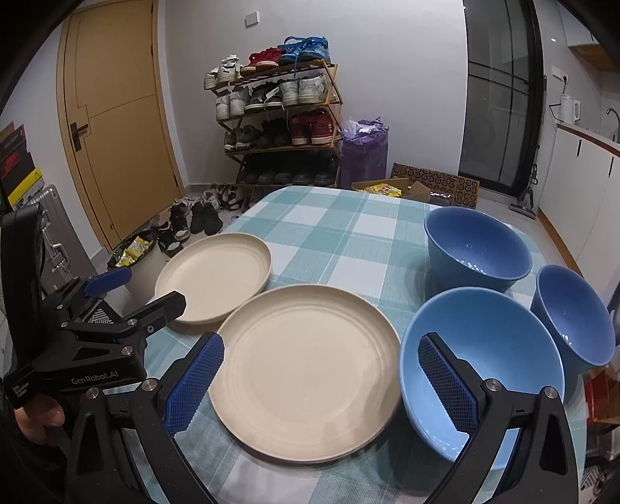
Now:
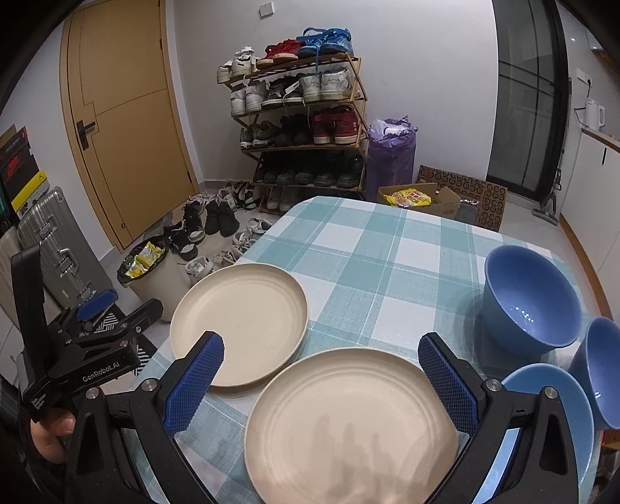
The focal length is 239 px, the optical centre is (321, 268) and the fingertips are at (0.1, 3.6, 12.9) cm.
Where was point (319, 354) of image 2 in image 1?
[278, 290]
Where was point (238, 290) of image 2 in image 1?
[213, 256]
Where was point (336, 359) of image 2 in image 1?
[294, 296]
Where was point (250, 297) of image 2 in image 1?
[224, 260]
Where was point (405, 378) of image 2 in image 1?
[355, 314]
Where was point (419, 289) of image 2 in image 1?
[373, 250]
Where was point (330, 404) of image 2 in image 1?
[289, 336]
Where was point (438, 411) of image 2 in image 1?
[387, 342]
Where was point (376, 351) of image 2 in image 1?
[329, 288]
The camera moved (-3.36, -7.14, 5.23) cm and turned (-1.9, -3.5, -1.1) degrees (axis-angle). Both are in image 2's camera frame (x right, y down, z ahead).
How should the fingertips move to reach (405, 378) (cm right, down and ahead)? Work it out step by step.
In image 1: (355, 314)
Lens distortion: too large to triangulate
Depth by eye ≈ 21.8 cm
Right of the camera ≈ 8.7 cm
Down from the camera ≈ 11.5 cm
Offset = (right, down, depth) - fingertips = (8.7, 11.5, 21.8) - (0.1, 3.6, 12.9) = (8.6, 7.9, 8.9) cm
Would the fingertips close on that exact spot? no
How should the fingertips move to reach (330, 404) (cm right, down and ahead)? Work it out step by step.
In image 1: (289, 336)
Lens distortion: too large to triangulate
Depth by eye ≈ 21.6 cm
Right of the camera ≈ 1.0 cm
Down from the camera ≈ 14.0 cm
Offset = (right, down, depth) - fingertips = (1.0, 14.0, 21.6) - (0.1, 3.6, 12.9) = (0.9, 10.4, 8.7) cm
Would the fingertips close on that exact spot? no
